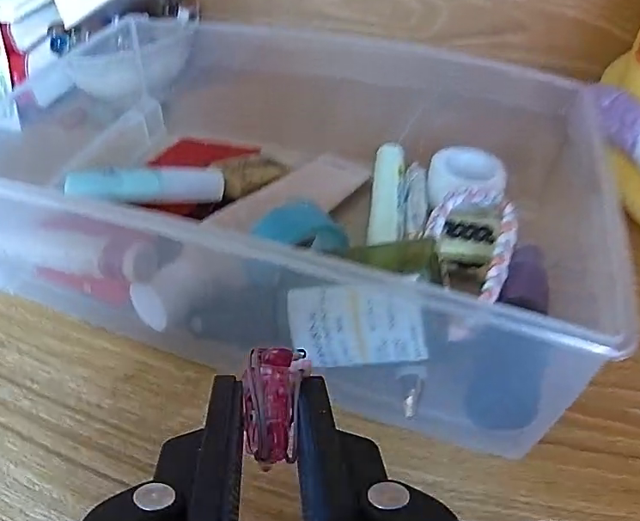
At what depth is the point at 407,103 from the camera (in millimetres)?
261

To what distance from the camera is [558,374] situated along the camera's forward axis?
5.21 inches

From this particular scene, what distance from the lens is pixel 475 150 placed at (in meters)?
0.261

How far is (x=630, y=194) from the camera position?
0.236m

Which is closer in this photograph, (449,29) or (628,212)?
(628,212)

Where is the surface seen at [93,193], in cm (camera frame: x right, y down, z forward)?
(-9.8, -3.0, 21.5)

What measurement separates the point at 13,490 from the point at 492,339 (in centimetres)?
16.8

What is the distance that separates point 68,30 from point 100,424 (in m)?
0.275

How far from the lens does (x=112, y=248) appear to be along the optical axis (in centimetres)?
16.2

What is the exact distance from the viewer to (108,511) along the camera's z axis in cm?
7.0

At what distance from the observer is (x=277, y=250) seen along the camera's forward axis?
13.9 centimetres

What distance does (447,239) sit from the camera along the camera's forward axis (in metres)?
0.224

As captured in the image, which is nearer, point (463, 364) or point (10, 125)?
point (463, 364)

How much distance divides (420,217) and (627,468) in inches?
5.60

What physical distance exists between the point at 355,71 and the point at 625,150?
138 mm

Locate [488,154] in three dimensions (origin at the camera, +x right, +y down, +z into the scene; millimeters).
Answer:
(87, -54, 258)

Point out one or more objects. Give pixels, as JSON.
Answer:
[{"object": "clear plastic bin", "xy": [606, 296]}, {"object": "small pink clear clip", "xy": [270, 410]}]

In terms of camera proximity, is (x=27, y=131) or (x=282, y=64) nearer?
(x=27, y=131)
